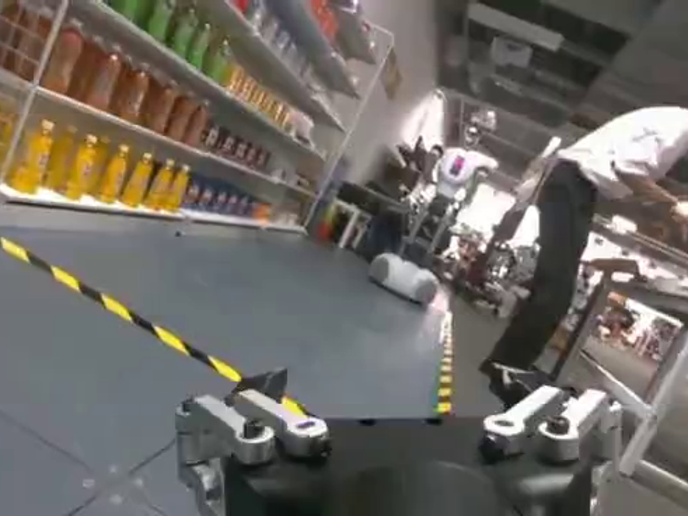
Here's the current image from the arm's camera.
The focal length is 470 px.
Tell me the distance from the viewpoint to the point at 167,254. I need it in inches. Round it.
80 in.
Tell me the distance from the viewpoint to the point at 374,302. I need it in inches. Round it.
123 in.
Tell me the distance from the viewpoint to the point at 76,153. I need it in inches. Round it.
66 in.
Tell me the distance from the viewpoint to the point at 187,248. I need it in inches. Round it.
92 in.
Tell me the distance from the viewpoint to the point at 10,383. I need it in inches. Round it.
33 in.
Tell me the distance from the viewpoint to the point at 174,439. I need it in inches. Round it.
34 in.
